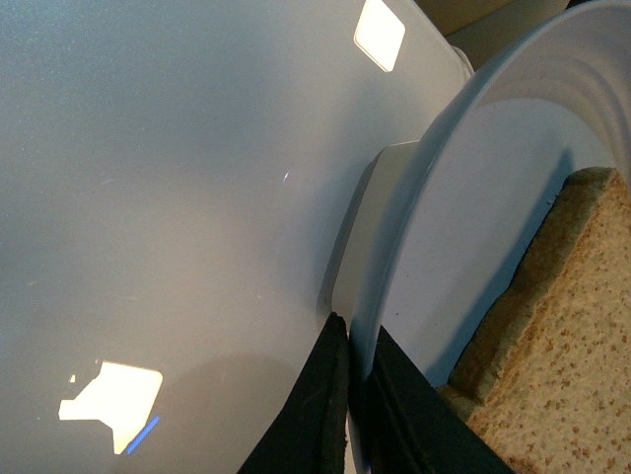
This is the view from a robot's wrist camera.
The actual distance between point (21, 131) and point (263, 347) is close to 28.5 cm.
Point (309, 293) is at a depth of 45.2 cm.
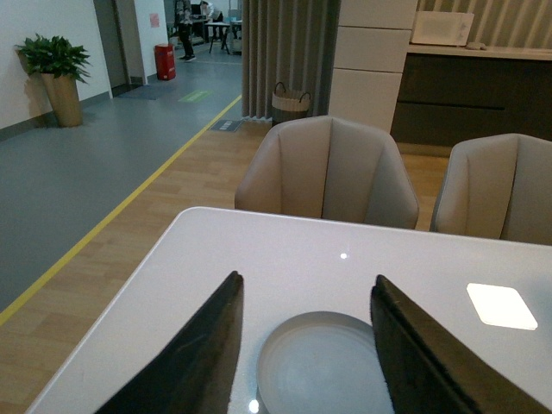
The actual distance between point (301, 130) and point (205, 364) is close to 88.9 cm.
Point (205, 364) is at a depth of 6.6 cm.
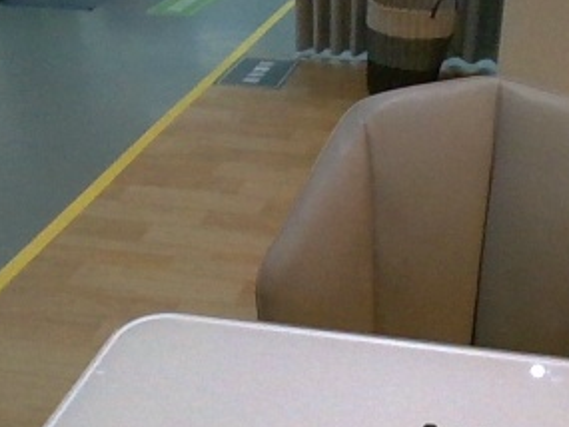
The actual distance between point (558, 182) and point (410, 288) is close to 19.8 cm.
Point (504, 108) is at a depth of 84.9 cm.
